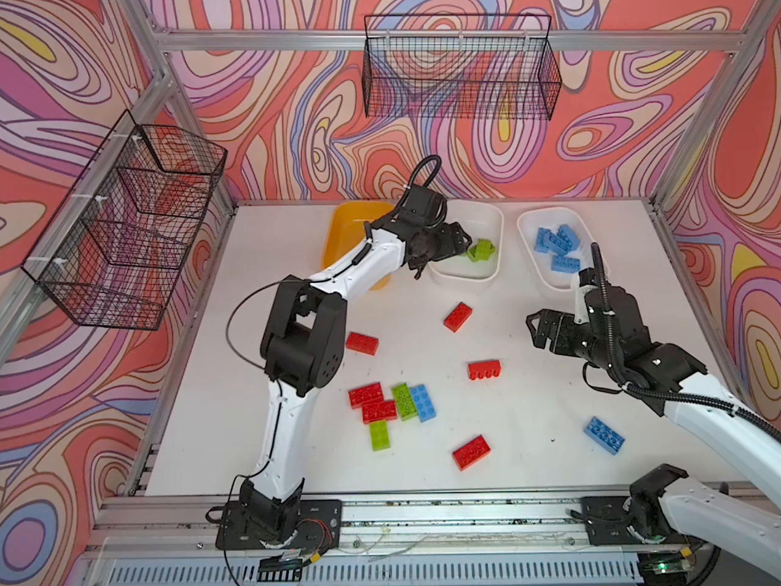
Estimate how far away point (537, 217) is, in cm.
113.1
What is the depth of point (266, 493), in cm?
63.4
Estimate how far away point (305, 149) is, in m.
1.162
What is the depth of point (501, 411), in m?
0.883
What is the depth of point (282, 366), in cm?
58.4
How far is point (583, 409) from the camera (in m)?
0.874
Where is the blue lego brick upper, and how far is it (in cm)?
(545, 240), 111.4 cm
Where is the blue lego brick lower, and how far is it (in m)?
(562, 244), 1.116 m
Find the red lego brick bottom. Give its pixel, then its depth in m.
(474, 451), 0.811 m
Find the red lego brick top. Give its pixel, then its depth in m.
(455, 321), 0.990 m
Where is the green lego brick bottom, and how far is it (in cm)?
(379, 431), 83.3 cm
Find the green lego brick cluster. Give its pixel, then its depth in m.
(406, 405), 0.862 m
